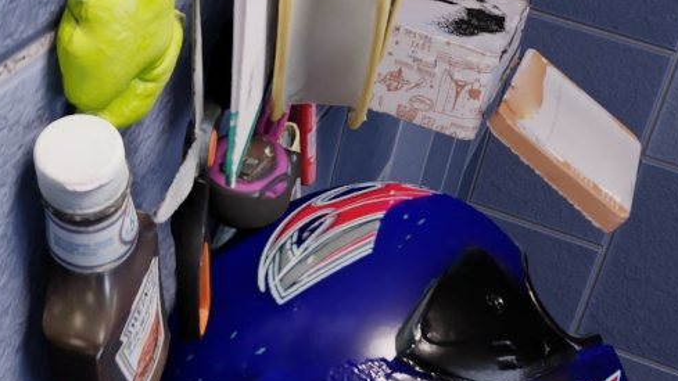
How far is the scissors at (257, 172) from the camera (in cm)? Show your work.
Edge pixels: (256, 113), (255, 231)
True span parallel to the image plane ≈ 7.8 cm
Span in pixels = √((256 − 255)² + (231 − 113)²) = 118 px
Focal length ≈ 1270 px
Depth = focal length × true span / span in pixels = 1270 × 7.8 / 118 = 83.9 cm
